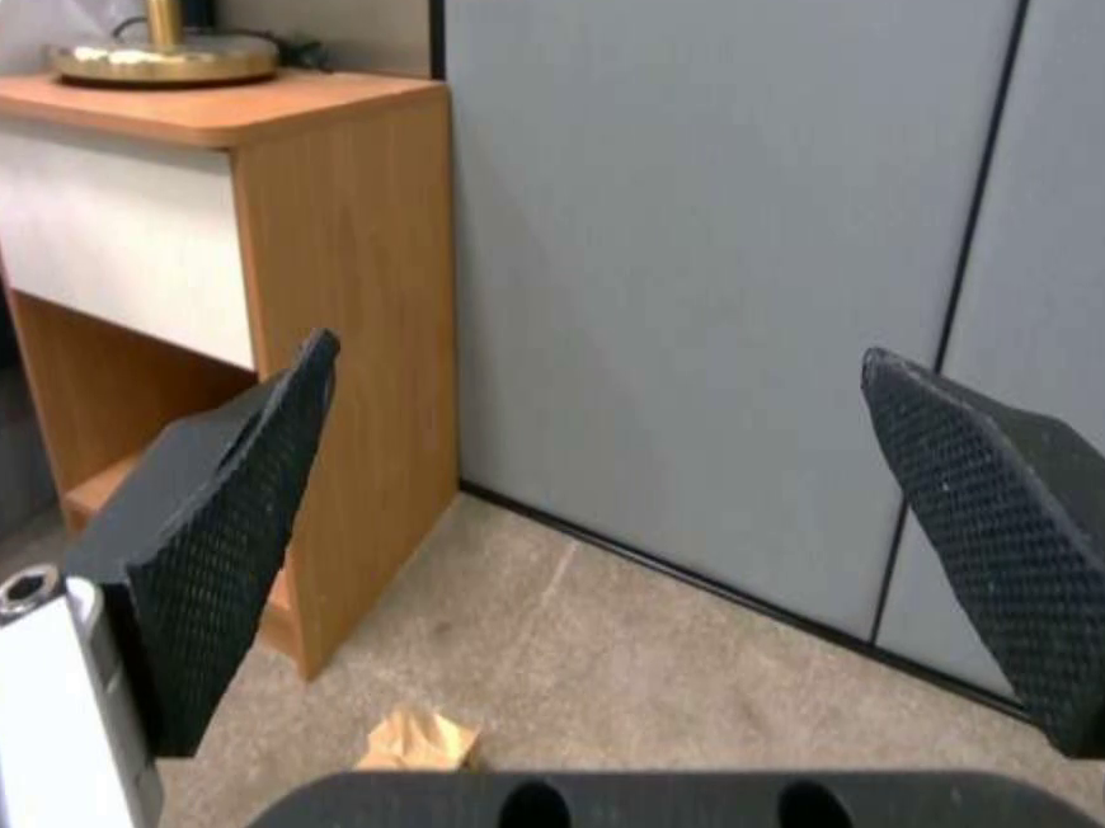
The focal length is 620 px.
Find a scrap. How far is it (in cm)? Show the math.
Location: (421, 741)
Opposite edges: (366, 737), (479, 739)
Apparent span = sqrt((479 - 366)^2 + (739 - 737)^2) = 113 px
True span: about 9.9 cm
Distance = focal length * true span / apparent span = 620 * 9.9 / 113 = 54.3 cm
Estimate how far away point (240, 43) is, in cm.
69.1
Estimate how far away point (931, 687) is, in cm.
67.2
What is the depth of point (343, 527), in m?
0.681
